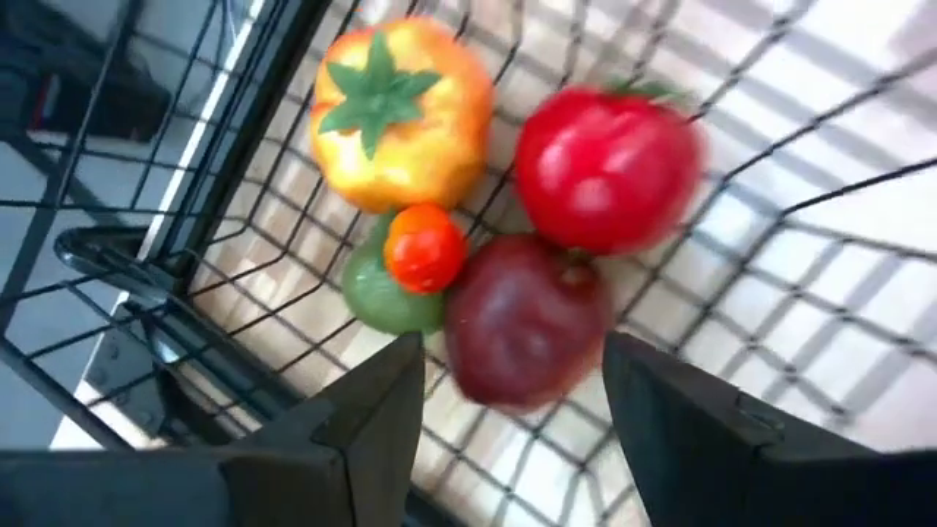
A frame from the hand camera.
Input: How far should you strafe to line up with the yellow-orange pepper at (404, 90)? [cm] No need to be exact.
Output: Approximately 4 centimeters left.
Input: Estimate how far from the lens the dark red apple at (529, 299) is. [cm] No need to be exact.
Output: Roughly 18 centimeters.
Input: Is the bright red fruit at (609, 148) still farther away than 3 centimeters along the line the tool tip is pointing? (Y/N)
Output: Y
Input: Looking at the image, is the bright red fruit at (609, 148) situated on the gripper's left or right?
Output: Easy: right.
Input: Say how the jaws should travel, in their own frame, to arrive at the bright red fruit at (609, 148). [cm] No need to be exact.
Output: Go 4 centimeters right, 4 centimeters up and 6 centimeters forward.
